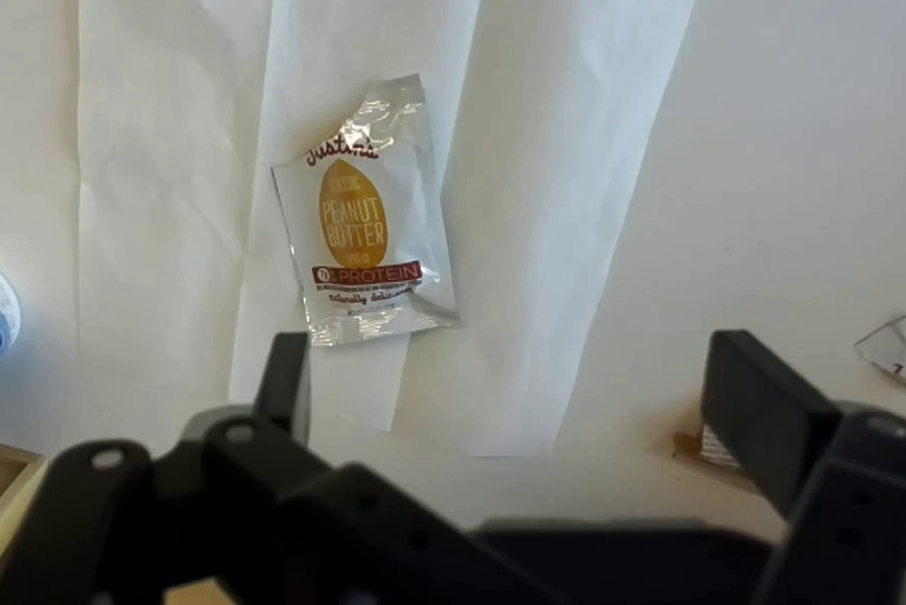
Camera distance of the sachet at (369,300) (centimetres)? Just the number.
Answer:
32.7
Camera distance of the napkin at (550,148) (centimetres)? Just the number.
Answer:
30.1
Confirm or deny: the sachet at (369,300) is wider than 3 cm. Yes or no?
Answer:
yes
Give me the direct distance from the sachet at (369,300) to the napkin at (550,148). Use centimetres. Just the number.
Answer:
10.0
